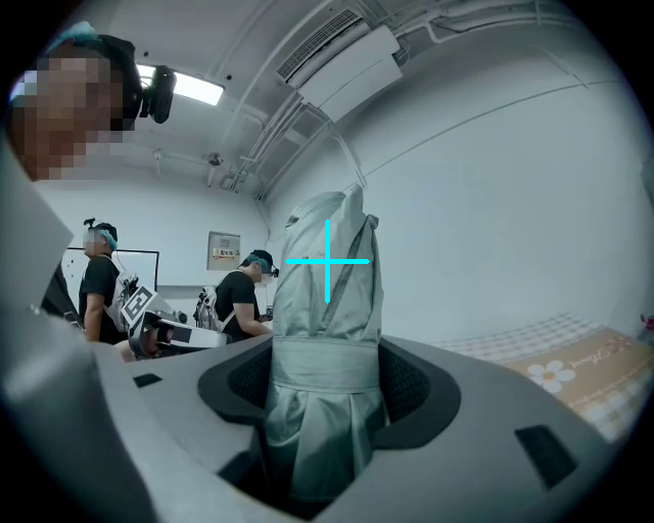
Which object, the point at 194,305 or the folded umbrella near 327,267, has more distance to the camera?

the point at 194,305

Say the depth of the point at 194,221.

about 1.69 metres

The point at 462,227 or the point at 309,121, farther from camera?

the point at 309,121

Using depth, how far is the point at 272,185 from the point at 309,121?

about 1.14 metres

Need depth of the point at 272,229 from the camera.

about 2.36 metres

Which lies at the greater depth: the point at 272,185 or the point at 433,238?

the point at 272,185

